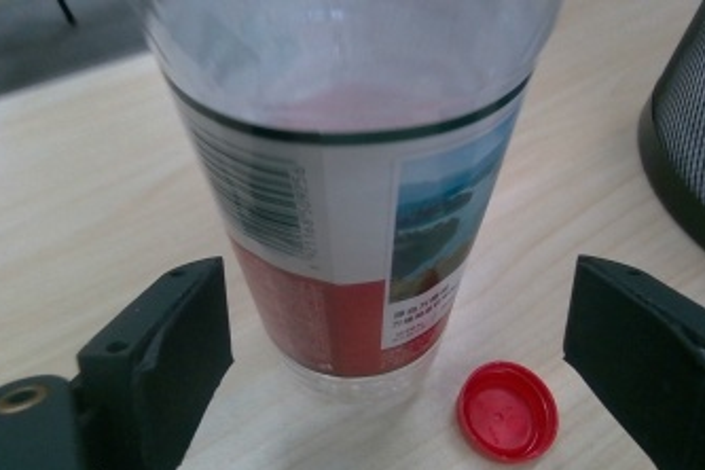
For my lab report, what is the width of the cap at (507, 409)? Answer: 3 centimeters
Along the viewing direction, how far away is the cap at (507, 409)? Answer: 16 centimeters
